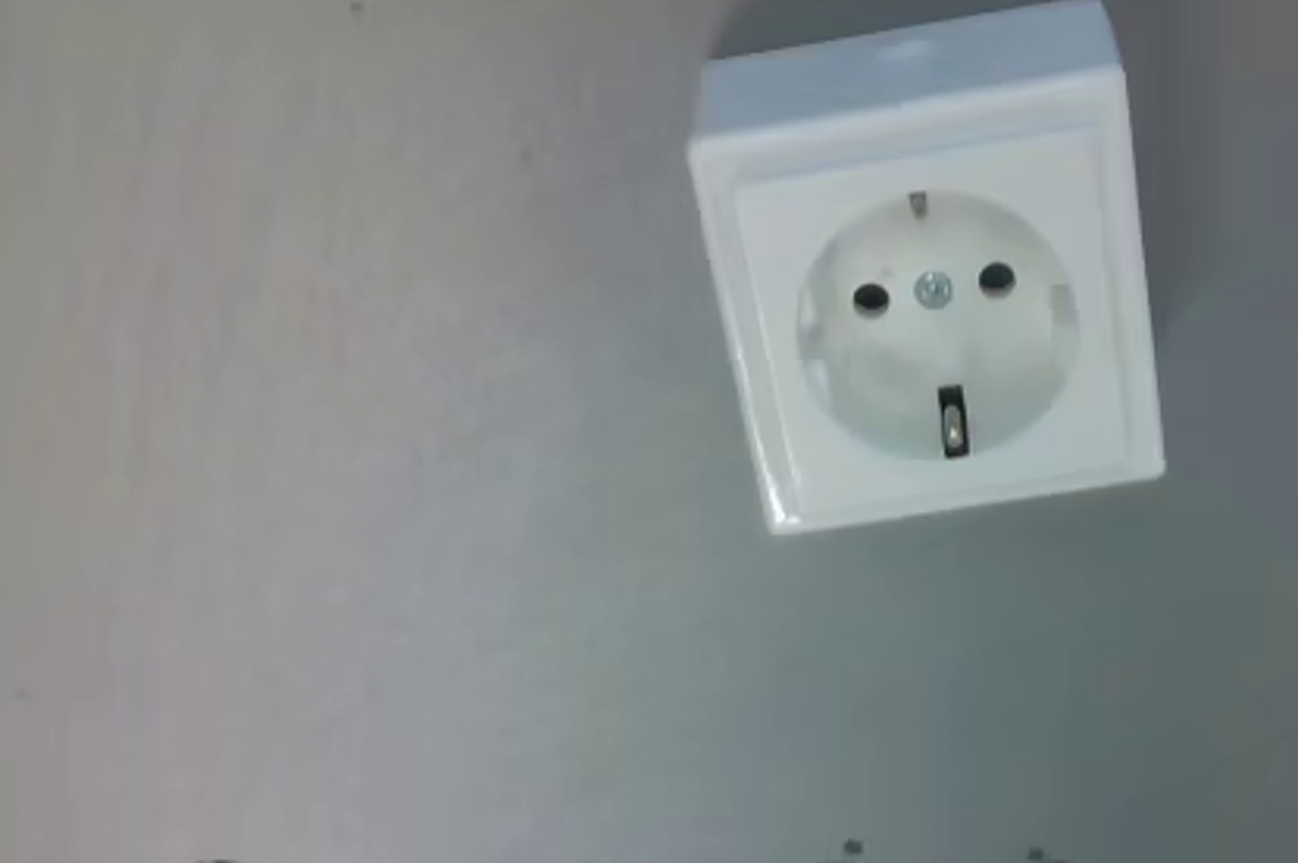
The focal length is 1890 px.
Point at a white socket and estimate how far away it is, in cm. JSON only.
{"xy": [917, 195], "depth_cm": 26.2}
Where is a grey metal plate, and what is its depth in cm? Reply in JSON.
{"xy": [342, 561], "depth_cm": 34.2}
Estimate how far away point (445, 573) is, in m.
0.34
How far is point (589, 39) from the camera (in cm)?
30.0
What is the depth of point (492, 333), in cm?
32.2
